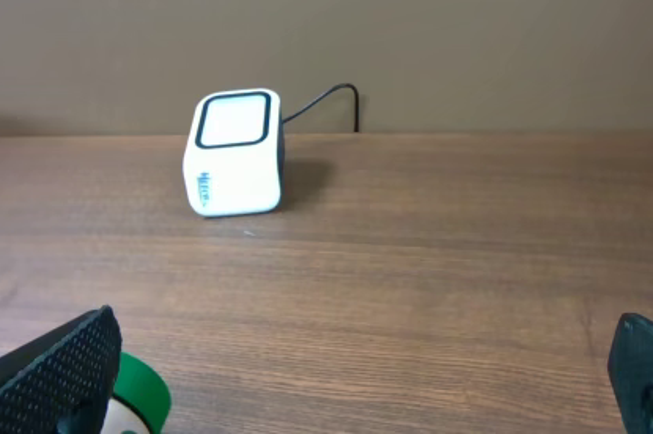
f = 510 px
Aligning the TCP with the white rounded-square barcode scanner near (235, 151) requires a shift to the left.
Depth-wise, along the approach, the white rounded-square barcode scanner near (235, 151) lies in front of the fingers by thirty-seven centimetres.
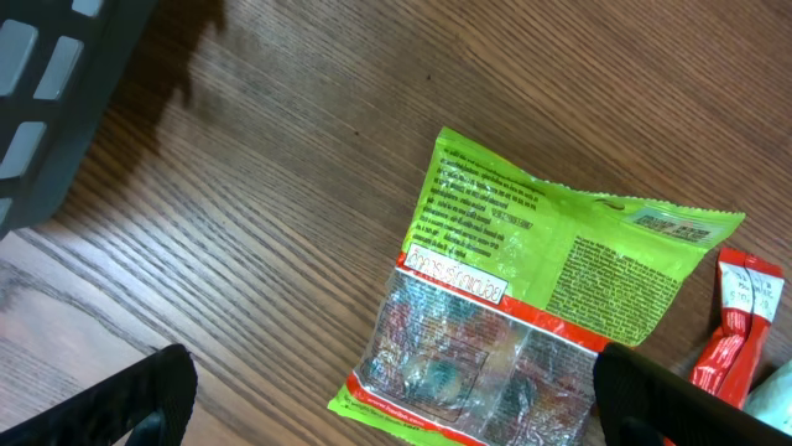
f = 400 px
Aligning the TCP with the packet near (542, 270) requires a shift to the right.
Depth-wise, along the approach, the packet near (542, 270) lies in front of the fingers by nine centimetres.
